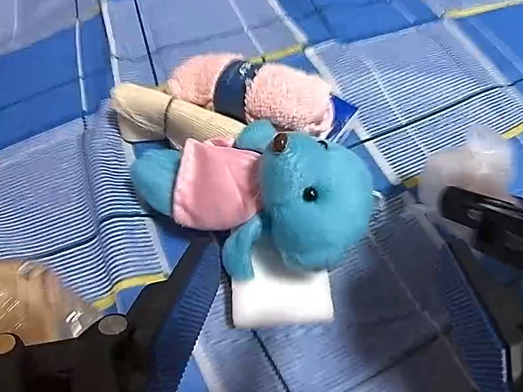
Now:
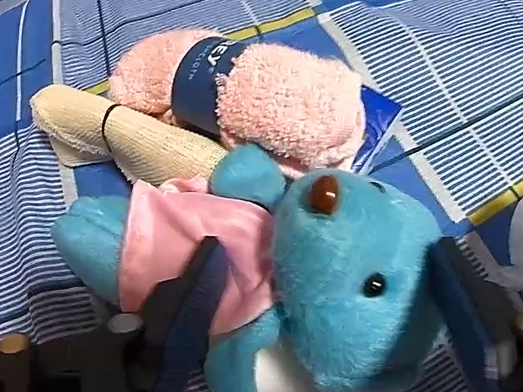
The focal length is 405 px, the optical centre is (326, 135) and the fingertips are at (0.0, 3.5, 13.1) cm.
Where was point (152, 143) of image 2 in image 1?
[202, 120]
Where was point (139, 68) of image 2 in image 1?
[190, 76]
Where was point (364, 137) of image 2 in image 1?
[333, 124]
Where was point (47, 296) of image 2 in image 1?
[115, 222]
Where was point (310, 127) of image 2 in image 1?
[300, 110]
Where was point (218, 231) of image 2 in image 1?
[232, 166]
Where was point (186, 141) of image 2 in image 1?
[224, 121]
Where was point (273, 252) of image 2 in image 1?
[259, 178]
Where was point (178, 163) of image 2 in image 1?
[219, 133]
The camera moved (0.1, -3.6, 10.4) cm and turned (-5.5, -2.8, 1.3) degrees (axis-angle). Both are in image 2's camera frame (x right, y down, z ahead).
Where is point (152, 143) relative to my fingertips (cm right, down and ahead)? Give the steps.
In image 1: (202, 120)
Lens distortion: large, but it has little effect on this depth
Corrected for the turn = (202, 120) rotated by (5.5, 2.8, -1.3) degrees = (222, 84)
Disparity in x = 222 - 152 = 70 px
Pixels from centre = 222 - 326 = -104 px
Depth = (focal length * move right - pixels from centre * move ahead) / disparity = (405 * 0.1 - (-104) * 10.4) / 70 = (40.5 - (-1081.6)) / 70 = 1122.1 / 70 = 16.0 cm
Right of the camera: about -7.3 cm
Down from the camera: about 0.3 cm
Offset = (right, down, depth) - fingertips = (-7.3, 0.3, 16.0) - (0.0, 3.5, 13.1) = (-7.3, -3.2, 2.9) cm
If I closed now, would that point be between the fingertips? no
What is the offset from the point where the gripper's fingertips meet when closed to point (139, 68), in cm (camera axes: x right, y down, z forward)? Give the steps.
In image 1: (190, 76)
Lens distortion: too large to triangulate
Estimated depth: about 16.9 cm
Right of the camera: about -8.6 cm
Down from the camera: about -3.1 cm
Offset = (right, down, depth) - fingertips = (-8.6, -3.1, 16.9) - (0.0, 3.5, 13.1) = (-8.6, -6.6, 3.8) cm
If I closed now, would that point be between the fingertips? no
